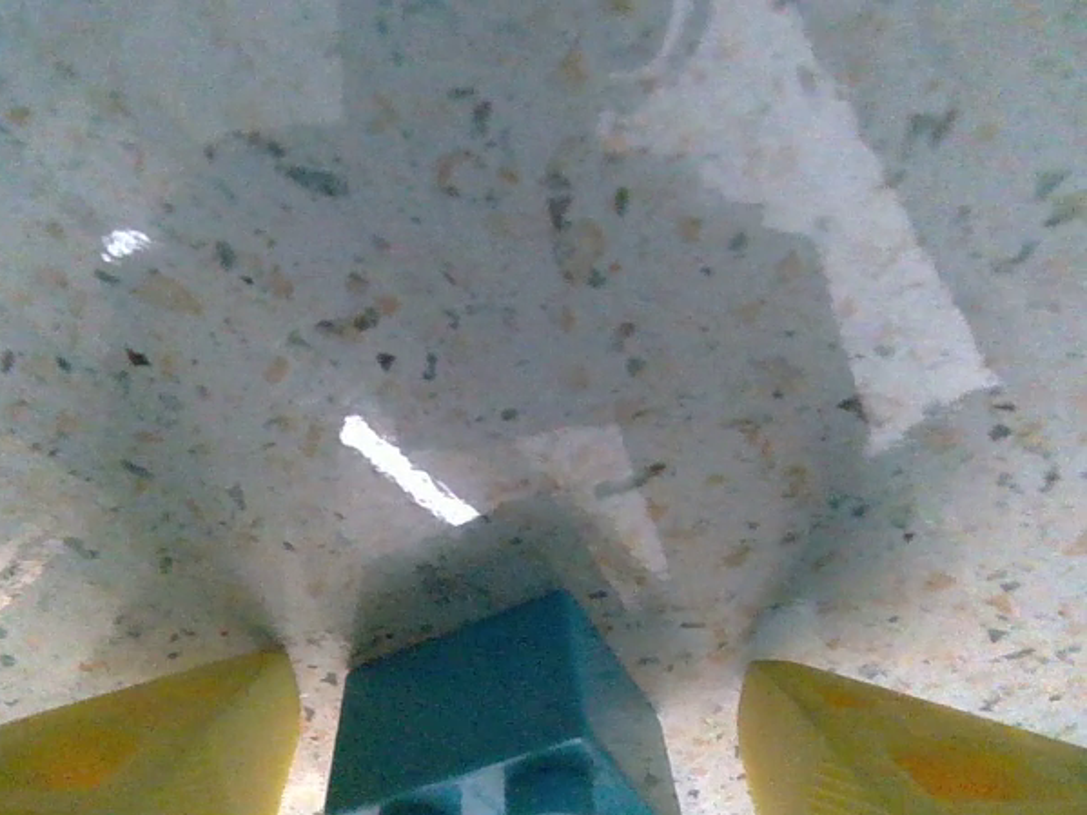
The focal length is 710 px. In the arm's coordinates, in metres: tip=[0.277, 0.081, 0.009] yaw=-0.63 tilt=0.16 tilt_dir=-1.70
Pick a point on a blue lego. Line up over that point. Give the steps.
Blue lego: at (498, 710)
Where the gripper would land: (515, 694)
Error right in the image ≈ -0.003 m
Error up in the image ≈ 0.014 m, after correcting for the viewing angle (in raw pixels, the point is below the landing spot)
Image right, in the arm's axes = (cos(yaw), sin(yaw)) = (cos(-0.63), sin(-0.63)) = (0.808, -0.589)
Image up, in the arm's axes = (-sin(yaw), cos(yaw)) = (0.589, 0.808)
Move = error right × image right + error up × image up = -0.003 × (0.808, -0.589) + 0.014 × (0.589, 0.808) = (0.006, 0.013) m
Goal = tip + move = (0.277, 0.081) + (0.006, 0.013) = (0.283, 0.094) m
Length of the move = √(0.006² + 0.013²) = 0.014 m
Lined up before the move (within 0.02 m)? 0.014 < 0.02, so yes
